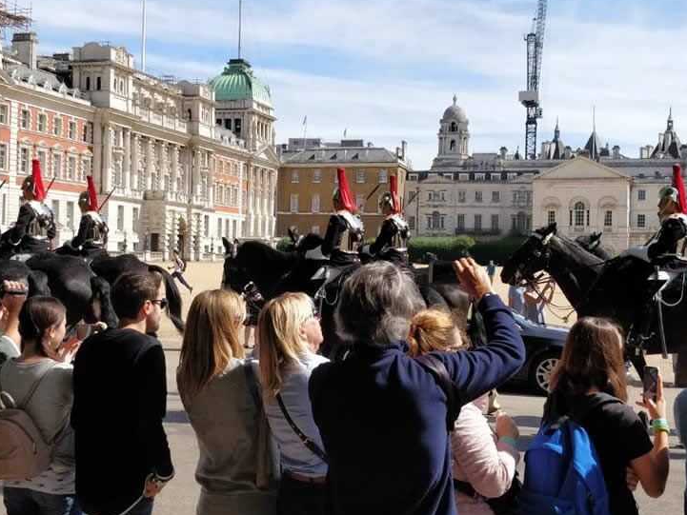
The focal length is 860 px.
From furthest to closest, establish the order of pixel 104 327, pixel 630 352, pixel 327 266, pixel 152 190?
1. pixel 152 190
2. pixel 327 266
3. pixel 630 352
4. pixel 104 327

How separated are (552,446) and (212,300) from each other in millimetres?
1540

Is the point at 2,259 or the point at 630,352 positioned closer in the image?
the point at 630,352

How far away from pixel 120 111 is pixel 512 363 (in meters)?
67.2

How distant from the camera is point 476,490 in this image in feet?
10.8

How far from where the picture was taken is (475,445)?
3218mm

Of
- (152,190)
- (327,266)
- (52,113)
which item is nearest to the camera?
(327,266)

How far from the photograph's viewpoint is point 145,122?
70.7 m

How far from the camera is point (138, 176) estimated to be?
71.3m

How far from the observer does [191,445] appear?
8.19 metres

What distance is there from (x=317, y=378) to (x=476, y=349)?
610 millimetres

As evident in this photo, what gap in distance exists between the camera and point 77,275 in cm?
1094

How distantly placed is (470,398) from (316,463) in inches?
32.0

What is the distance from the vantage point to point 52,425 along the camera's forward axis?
4.09 m

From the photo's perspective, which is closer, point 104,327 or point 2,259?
point 104,327

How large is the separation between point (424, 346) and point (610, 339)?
28.3 inches

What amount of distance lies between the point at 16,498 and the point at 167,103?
7553 centimetres

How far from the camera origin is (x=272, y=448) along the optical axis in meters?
3.76

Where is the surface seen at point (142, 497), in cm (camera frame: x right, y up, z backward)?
(-92, -110, -396)

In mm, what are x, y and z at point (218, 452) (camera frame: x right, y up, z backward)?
(-544, -852, -3765)

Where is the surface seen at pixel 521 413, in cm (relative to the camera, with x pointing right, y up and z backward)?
(204, -179, -990)

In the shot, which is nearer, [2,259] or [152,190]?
[2,259]

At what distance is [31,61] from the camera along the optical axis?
64744 mm
